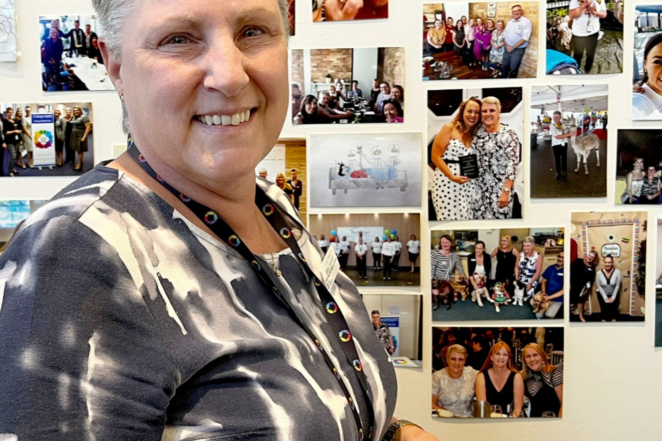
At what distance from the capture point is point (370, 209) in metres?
1.31

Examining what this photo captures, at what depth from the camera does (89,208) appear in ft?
2.36

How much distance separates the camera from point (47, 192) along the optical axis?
4.09 ft

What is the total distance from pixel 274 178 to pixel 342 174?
0.11m

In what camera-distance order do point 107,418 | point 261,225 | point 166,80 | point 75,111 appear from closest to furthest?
point 107,418 < point 166,80 < point 261,225 < point 75,111

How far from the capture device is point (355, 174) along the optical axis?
51.1 inches

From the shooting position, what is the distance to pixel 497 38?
4.24 feet

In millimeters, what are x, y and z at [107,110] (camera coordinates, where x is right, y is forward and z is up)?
(-374, 1239, 185)

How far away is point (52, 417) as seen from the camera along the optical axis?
62cm

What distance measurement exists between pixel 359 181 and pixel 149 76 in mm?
592

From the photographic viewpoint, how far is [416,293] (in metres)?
1.34

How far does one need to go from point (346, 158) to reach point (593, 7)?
471 millimetres

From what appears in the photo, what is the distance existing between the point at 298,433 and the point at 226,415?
7 cm

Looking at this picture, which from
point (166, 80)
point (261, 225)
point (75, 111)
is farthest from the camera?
point (75, 111)

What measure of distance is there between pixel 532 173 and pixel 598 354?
0.34m

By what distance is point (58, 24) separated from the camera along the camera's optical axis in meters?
1.21

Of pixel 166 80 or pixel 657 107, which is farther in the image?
pixel 657 107

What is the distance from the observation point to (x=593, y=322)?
4.55 feet

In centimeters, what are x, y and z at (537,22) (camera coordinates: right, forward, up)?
(34, 130, 33)

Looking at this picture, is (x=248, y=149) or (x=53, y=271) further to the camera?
(x=248, y=149)

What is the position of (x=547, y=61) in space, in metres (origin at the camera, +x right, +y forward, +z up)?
(0.35, 1.31, 0.26)

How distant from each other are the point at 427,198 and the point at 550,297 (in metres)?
0.28
